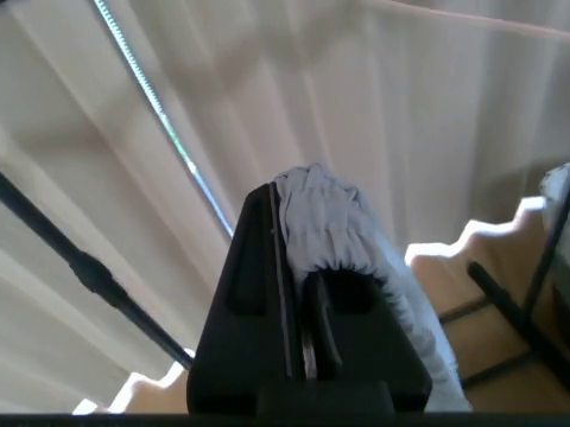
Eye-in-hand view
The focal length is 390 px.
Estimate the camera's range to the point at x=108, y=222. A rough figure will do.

around 73 cm

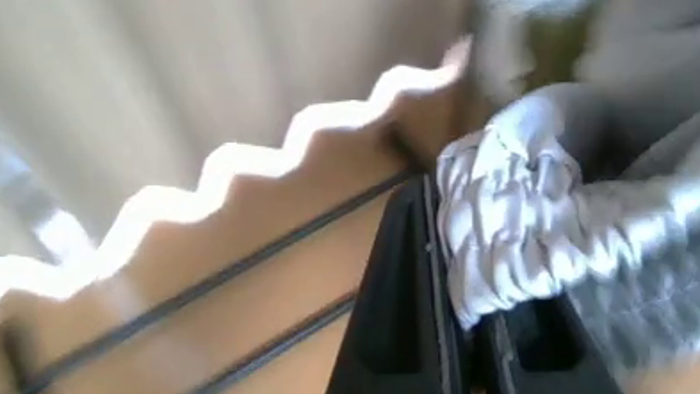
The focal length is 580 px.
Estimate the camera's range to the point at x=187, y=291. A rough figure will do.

around 98 cm

